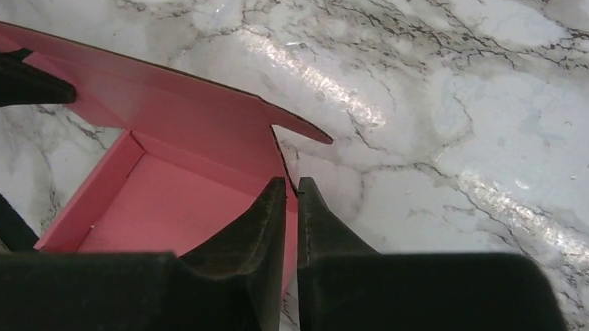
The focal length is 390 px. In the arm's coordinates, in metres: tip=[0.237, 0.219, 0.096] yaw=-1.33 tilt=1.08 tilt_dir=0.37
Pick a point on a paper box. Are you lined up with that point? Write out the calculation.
Paper box: pixel (195, 154)
Going straight down, the gripper lands at: (332, 194)
Offset right in the image ≈ -0.071 m
Offset up in the image ≈ 0.022 m
Image right, in the arm's axes = (cos(yaw), sin(yaw)) = (cos(-1.33), sin(-1.33)) = (0.238, -0.971)
Image up, in the arm's axes = (-sin(yaw), cos(yaw)) = (0.971, 0.238)
Move = offset right · image right + offset up · image up = -0.071 · (0.238, -0.971) + 0.022 · (0.971, 0.238) = (0.004, 0.074) m
Target = tip + move = (0.237, 0.219) + (0.004, 0.074) = (0.241, 0.293) m
Distance to move = √(0.004² + 0.074²) = 0.074 m
Lined up (within 0.02 m)? 0.074 ≥ 0.02, so no
